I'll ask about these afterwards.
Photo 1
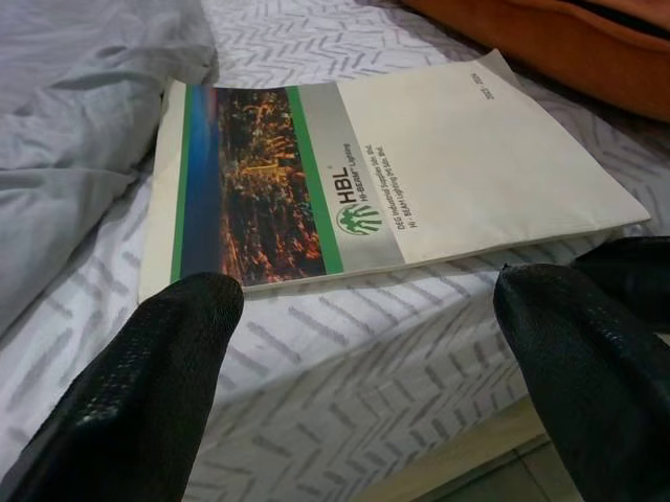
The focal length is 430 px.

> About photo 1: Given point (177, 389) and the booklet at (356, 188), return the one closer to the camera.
point (177, 389)
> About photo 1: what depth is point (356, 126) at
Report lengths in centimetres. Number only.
31.0
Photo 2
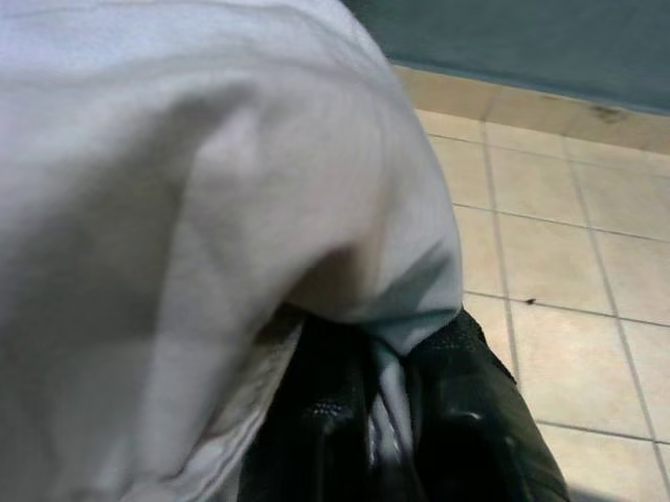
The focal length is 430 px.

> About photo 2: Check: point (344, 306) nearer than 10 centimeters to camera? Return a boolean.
true
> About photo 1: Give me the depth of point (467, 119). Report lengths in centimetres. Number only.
30.6
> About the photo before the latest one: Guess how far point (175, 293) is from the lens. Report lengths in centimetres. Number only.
8.2
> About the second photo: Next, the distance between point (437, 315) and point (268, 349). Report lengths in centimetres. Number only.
2.7
